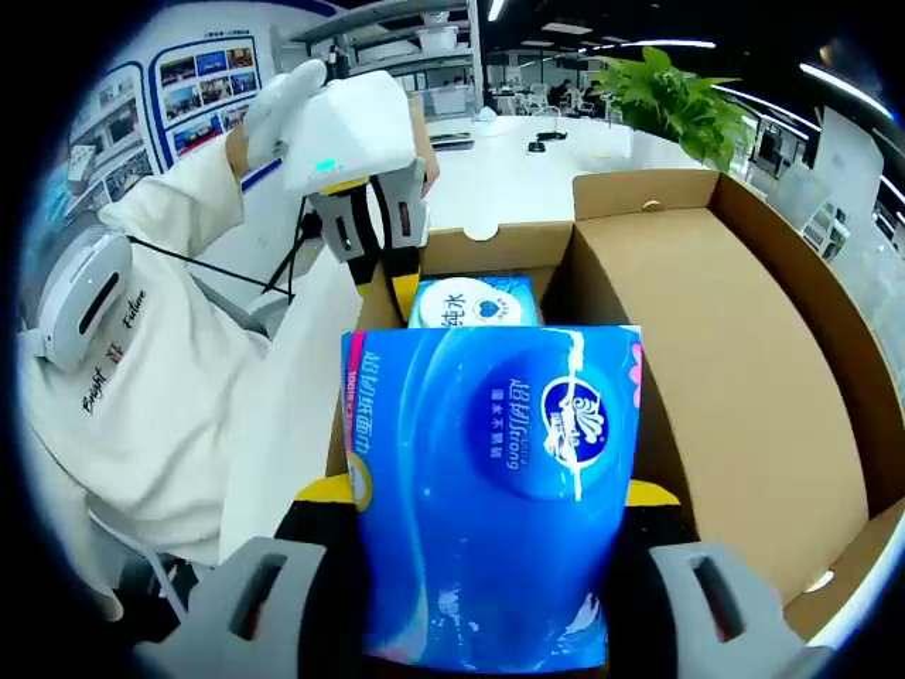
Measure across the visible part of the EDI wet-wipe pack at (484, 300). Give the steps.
Actual size ≈ 9.0 cm
Edge pixels: (414, 303), (534, 299)
Size in pixels = √((534 − 414)² + (303 − 299)²) = 120 px
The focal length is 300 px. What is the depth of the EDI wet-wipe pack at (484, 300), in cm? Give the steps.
Depth = focal length × actual size ÷ size in pixels = 300 × 9.0 ÷ 120 = 22.5 cm
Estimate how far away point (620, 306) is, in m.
0.161
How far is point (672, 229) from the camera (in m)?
0.187
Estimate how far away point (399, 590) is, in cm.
6.1
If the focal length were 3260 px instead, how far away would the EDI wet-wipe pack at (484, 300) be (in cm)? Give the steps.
Depth = focal length × actual size ÷ size in pixels = 3260 × 9.0 ÷ 120 = 244.5 cm
